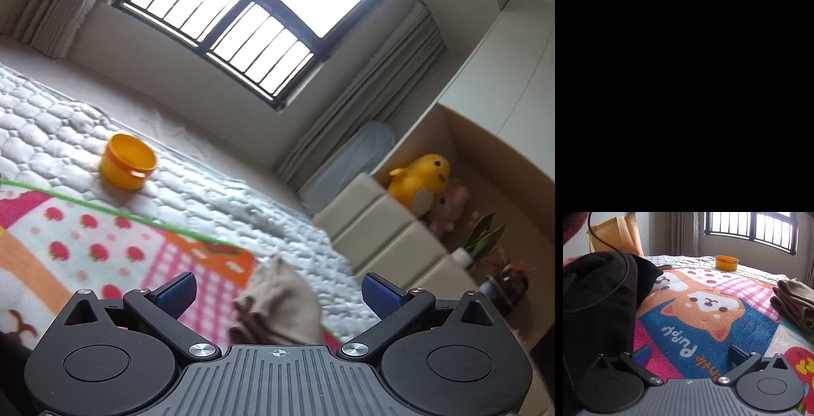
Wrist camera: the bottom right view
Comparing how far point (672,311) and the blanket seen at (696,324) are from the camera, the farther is point (672,311).
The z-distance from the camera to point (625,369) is 7.2cm.
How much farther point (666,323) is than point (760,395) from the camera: 14.4cm.
